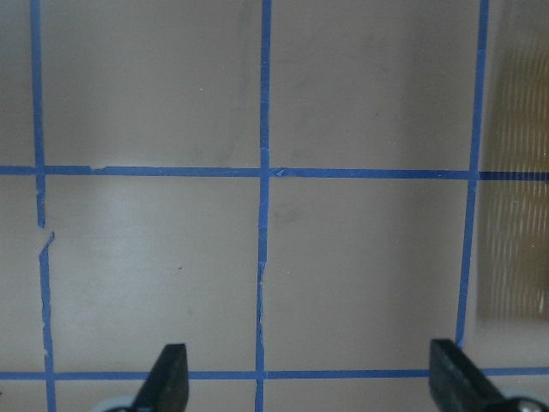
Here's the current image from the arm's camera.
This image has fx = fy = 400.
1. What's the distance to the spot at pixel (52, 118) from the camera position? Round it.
0.43 meters.
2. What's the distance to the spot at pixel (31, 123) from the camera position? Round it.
0.43 meters.
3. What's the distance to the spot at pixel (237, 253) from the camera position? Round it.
0.45 meters.
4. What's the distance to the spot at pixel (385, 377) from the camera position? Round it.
0.48 meters.
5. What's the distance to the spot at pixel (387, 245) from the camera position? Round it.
0.46 meters.
